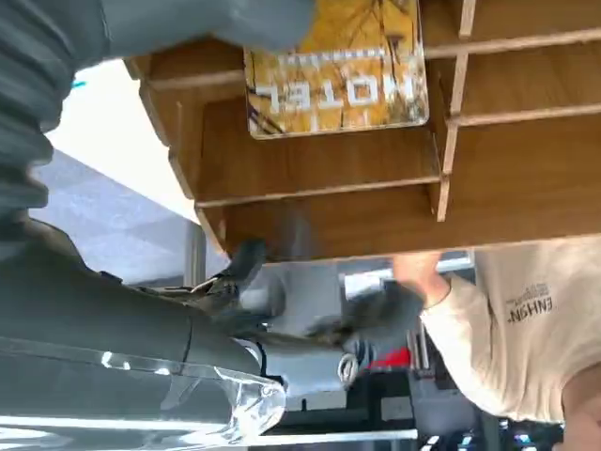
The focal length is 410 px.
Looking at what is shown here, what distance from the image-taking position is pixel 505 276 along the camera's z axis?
76.6 centimetres

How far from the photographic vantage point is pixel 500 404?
0.700 meters

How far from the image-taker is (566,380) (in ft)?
2.155

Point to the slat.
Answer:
(315,188)

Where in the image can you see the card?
[334, 70]

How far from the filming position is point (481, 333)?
71.8cm

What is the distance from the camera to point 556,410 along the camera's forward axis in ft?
2.165

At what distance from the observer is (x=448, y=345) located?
706 millimetres

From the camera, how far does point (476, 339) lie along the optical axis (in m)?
0.712

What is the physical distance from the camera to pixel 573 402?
61.0cm
